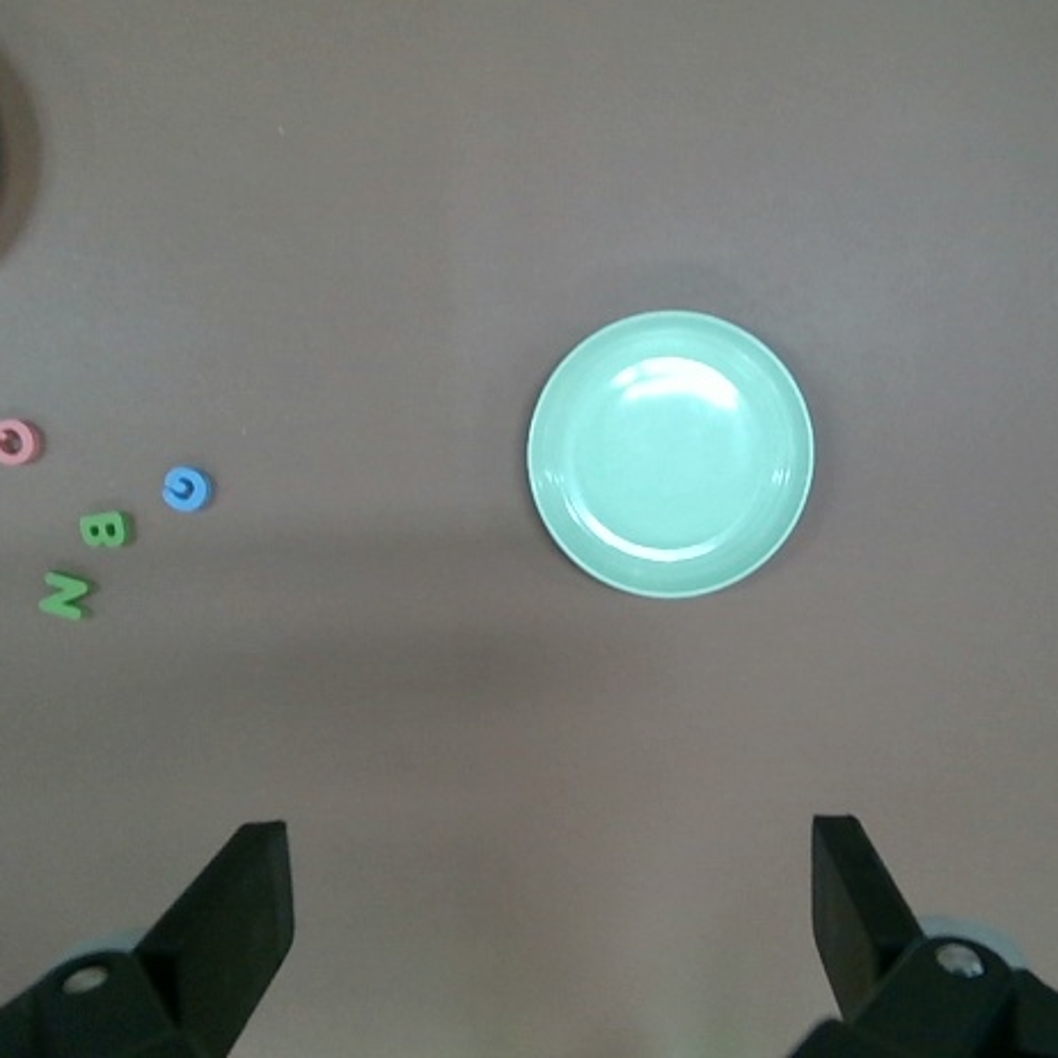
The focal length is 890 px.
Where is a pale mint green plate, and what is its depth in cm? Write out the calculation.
Pixel: (674, 429)
Opposite edges: (527, 454), (811, 454)
Apparent size = 811 - 527 = 284 px
True size ≈ 19.7 cm
Depth = focal length * true size / apparent size = 890 * 19.7 / 284 = 61.7 cm
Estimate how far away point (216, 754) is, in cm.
66.5
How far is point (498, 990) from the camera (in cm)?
69.0
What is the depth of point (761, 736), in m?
0.662
